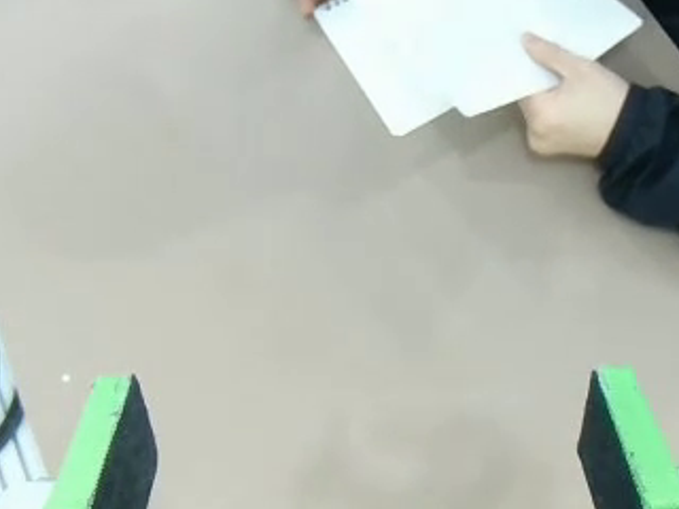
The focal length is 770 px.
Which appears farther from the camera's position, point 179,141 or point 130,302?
point 179,141

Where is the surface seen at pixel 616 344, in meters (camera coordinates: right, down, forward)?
(0.192, 0.065, 0.513)

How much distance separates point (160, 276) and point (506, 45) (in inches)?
12.85

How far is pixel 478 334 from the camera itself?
0.53m

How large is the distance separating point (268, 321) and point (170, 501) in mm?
147

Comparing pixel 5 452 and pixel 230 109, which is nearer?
pixel 230 109

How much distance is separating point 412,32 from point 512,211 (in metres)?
0.17

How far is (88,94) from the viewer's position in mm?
627

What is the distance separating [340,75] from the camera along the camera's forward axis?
604 millimetres

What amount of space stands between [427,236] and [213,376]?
0.603 feet

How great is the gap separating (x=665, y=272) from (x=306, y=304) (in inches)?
10.27

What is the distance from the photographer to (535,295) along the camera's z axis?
532 millimetres

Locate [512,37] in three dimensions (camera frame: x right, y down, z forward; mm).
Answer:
(138, -176, 596)

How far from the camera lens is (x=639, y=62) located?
0.58 metres

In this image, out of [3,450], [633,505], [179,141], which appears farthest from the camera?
[3,450]

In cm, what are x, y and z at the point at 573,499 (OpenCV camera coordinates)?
(15.4, 16.7, 48.6)

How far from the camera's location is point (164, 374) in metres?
0.55

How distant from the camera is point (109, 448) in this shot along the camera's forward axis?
4.68 inches

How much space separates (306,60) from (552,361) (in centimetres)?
30.6

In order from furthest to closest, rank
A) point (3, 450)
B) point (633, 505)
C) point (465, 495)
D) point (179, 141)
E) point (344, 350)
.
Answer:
point (3, 450), point (179, 141), point (344, 350), point (465, 495), point (633, 505)

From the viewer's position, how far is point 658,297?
1.702ft

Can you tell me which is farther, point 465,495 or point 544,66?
point 544,66

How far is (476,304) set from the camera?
0.54 meters
